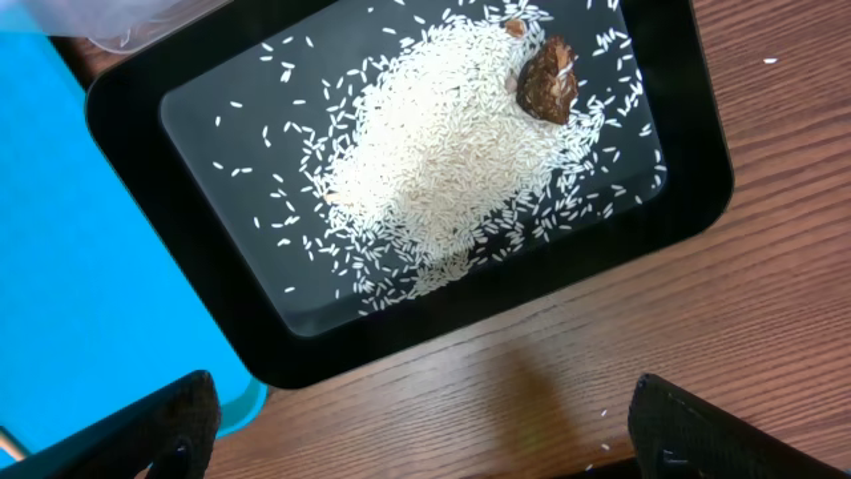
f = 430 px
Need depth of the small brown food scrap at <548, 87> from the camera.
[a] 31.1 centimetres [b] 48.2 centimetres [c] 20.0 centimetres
c
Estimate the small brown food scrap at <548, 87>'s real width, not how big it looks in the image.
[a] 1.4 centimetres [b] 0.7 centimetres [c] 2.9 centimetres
c
